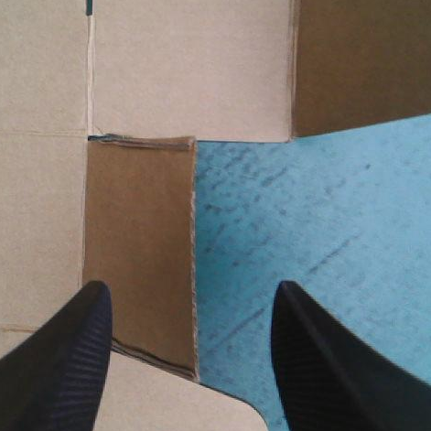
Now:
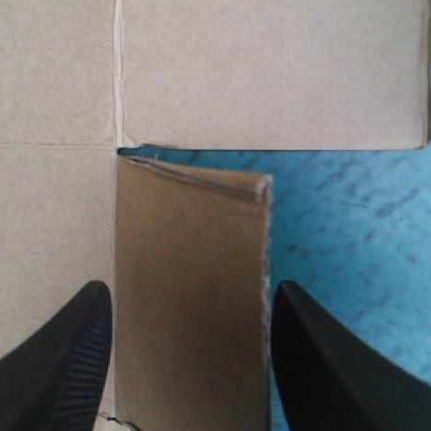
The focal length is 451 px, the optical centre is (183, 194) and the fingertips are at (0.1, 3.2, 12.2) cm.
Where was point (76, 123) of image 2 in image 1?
[57, 117]
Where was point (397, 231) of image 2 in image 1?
[274, 195]
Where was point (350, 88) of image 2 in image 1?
[245, 101]
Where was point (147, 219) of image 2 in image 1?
[114, 179]
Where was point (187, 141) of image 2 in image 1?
[138, 132]
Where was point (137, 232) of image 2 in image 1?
[105, 191]
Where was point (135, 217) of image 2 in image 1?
[104, 180]
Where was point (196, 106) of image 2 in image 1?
[145, 109]
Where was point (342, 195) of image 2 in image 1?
[241, 171]
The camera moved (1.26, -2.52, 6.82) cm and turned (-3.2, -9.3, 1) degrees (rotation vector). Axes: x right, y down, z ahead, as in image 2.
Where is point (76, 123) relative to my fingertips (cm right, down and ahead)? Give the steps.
In image 1: (57, 117)
Lens distortion: small
Corrected for the turn = (57, 117) rotated by (3.2, 9.3, -1) degrees = (131, 95)
Disparity in x = 131 - 76 = 55 px
Pixels from centre = 131 - 183 = -52 px
Depth = (focal length · move right - pixels from centre · move ahead) / disparity = (451 · 1.26 - (-52) · 6.82) / 55 = (568.26 - (-354.64)) / 55 = 922.9 / 55 = 16.8 cm
Right of the camera = (x - centre x) · depth / focal length = (76 - 183) · 16.8 / 451 = -4.0 cm
Down from the camera = (y - centre y) · depth / focal length = (123 - 194) · 16.8 / 451 = -2.6 cm
Offset = (right, down, depth) - fingertips = (-4.0, -2.6, 16.8) - (0.1, 3.2, 12.2) = (-4.1, -5.8, 4.6) cm
Would closing now pinch that exact spot? no
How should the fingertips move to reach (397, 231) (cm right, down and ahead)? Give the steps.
In image 1: (274, 195)
Lens distortion: small
Corrected for the turn = (274, 195) rotated by (3.2, 9.3, -1) degrees = (353, 167)
Disparity in y = 167 - 231 = -64 px
Pixels from centre = 167 - 194 = -27 px
Depth = (focal length · move down - pixels from centre · move ahead) / disparity = (451 · (-2.52) - (-27) · 6.82) / (-64) = (-1136.52 - (-184.14)) / (-64) = -952.38 / (-64) = 14.9 cm
Right of the camera = (x - centre x) · depth / focal length = (397 - 183) · 14.9 / 451 = 7.1 cm
Down from the camera = (y - centre y) · depth / focal length = (231 - 194) · 14.9 / 451 = 1.2 cm
Offset = (right, down, depth) - fingertips = (7.1, 1.2, 14.9) - (0.1, 3.2, 12.2) = (7.0, -2.0, 2.7) cm
Would closing now pinch that exact spot? no
